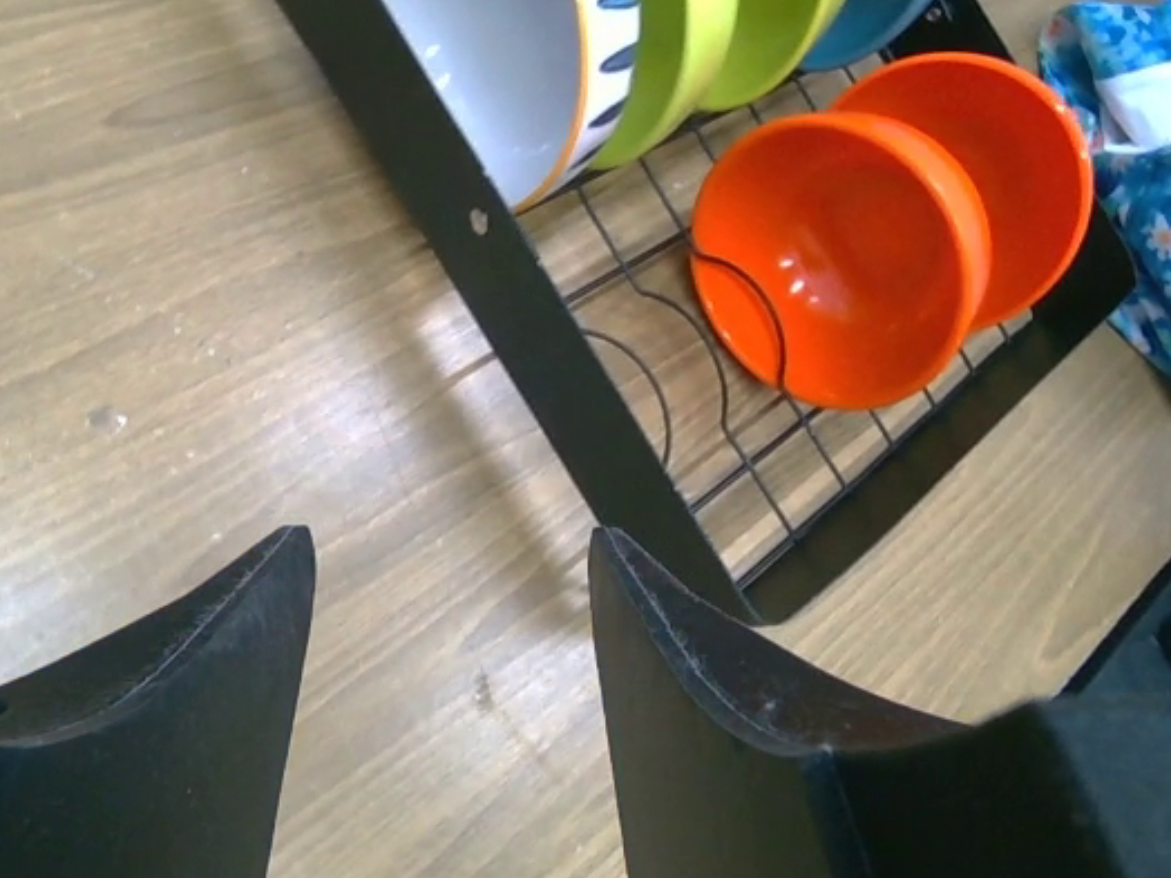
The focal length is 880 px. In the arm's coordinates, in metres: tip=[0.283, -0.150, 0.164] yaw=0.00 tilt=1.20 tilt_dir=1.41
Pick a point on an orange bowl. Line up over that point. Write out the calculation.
Orange bowl: at (845, 226)
Where the gripper would land: (295, 622)
Offset right in the picture ≈ 0.188 m
Offset up in the picture ≈ 0.148 m
Picture right, in the arm's axes = (cos(yaw), sin(yaw)) = (cos(0.00), sin(0.00)) = (1.000, 0.000)
Picture up, in the arm's axes = (-sin(yaw), cos(yaw)) = (0.000, 1.000)
Move = offset right · picture right + offset up · picture up = 0.188 · (1.000, 0.000) + 0.148 · (0.000, 1.000) = (0.188, 0.148) m
Goal = tip + move = (0.283, -0.150) + (0.188, 0.148) = (0.471, -0.002) m
Length of the move = √(0.188² + 0.148²) = 0.239 m
Already lined up (within 0.02 m)? 0.239 ≥ 0.02, so no
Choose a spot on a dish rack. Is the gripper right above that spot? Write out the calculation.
Dish rack: at (756, 492)
Where the gripper would land: (295, 622)
Offset right in the picture ≈ 0.185 m
Offset up in the picture ≈ 0.058 m
Picture right, in the arm's axes = (cos(yaw), sin(yaw)) = (cos(0.00), sin(0.00)) = (1.000, 0.000)
Picture up, in the arm's axes = (-sin(yaw), cos(yaw)) = (0.000, 1.000)
Move = offset right · picture right + offset up · picture up = 0.185 · (1.000, 0.000) + 0.058 · (0.000, 1.000) = (0.185, 0.058) m
Goal = tip + move = (0.283, -0.150) + (0.185, 0.058) = (0.468, -0.092) m
Length of the move = √(0.185² + 0.058²) = 0.194 m
Lined up (within 0.02 m)? 0.194 ≥ 0.02, so no
